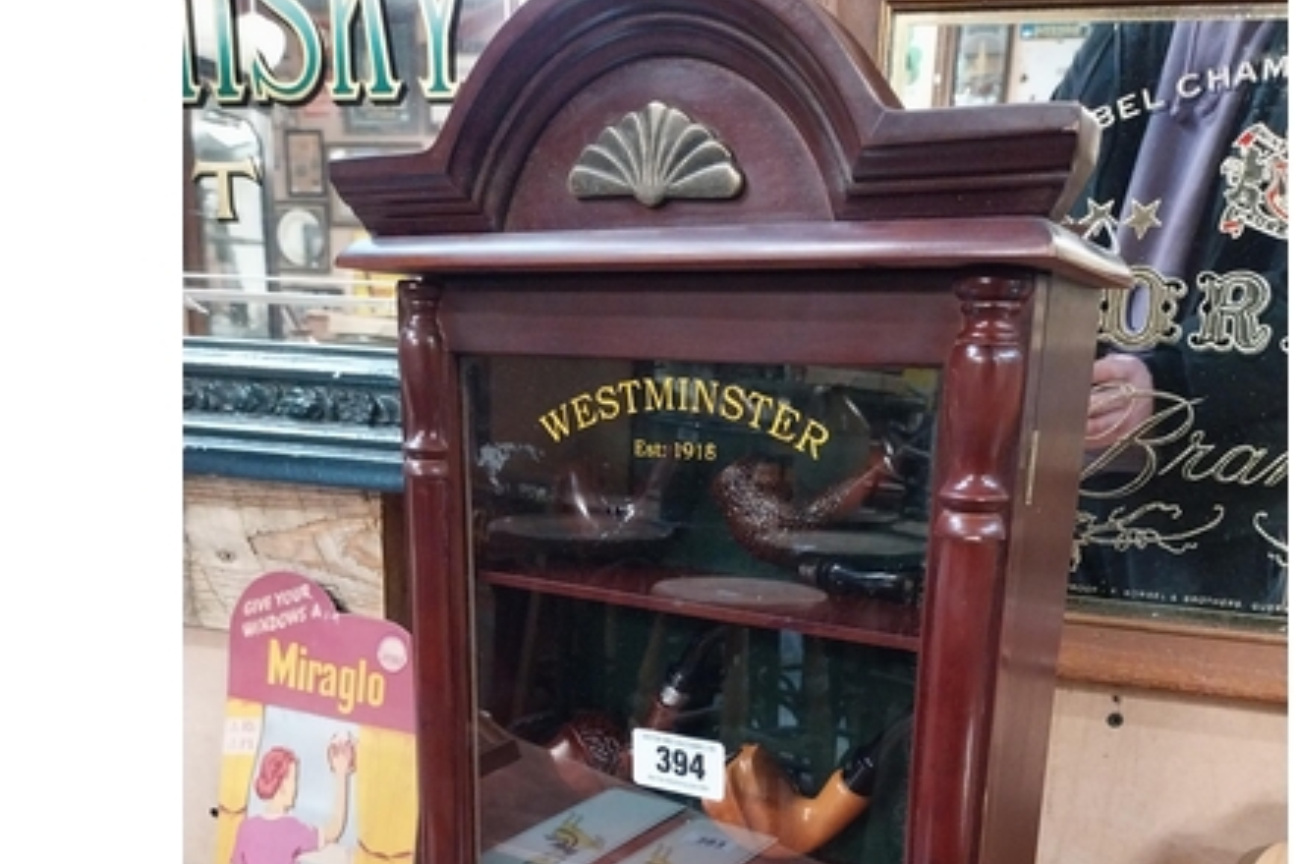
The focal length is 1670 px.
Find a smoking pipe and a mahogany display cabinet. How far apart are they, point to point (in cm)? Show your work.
Smoking pipe: pixel (788, 803), depth ≈ 92.2 cm
Mahogany display cabinet: pixel (735, 626), depth ≈ 88.6 cm
Difference in the image plane ≈ 10.1 cm
Depth difference = 92.2 - 88.6 = 3.6 cm
Distance = √(difference in the image plane² + depth difference²) = √(10.1² + 3.6²) = 10.7 cm
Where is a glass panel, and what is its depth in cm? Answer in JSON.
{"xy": [700, 729], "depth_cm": 92.8}
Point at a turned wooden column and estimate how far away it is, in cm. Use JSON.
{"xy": [950, 771], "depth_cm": 77.3}
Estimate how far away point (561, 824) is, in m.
0.974
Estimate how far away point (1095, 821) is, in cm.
106.7
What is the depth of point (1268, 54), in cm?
91.7
